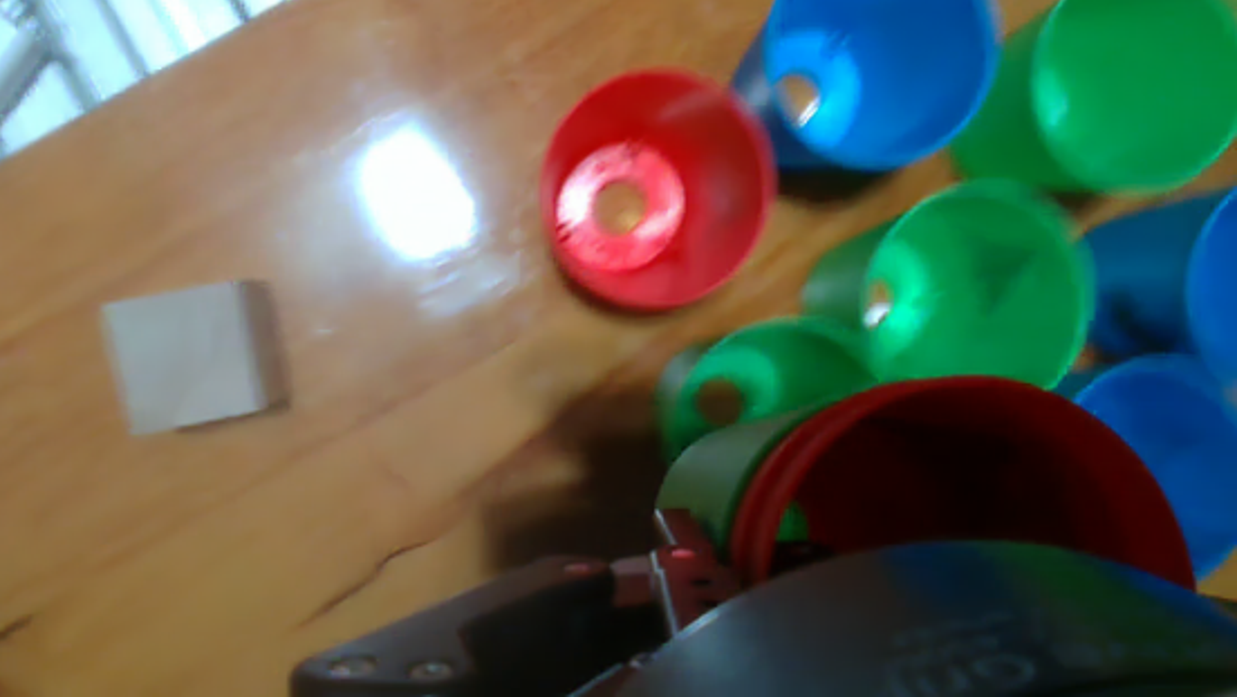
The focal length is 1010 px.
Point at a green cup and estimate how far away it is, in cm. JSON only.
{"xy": [960, 283], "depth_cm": 40.9}
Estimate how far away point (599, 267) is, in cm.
42.2
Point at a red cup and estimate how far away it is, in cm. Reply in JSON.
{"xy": [662, 135], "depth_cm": 39.6}
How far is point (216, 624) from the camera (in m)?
0.415
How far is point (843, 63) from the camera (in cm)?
42.5
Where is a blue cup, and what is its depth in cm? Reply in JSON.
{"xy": [881, 28], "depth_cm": 39.1}
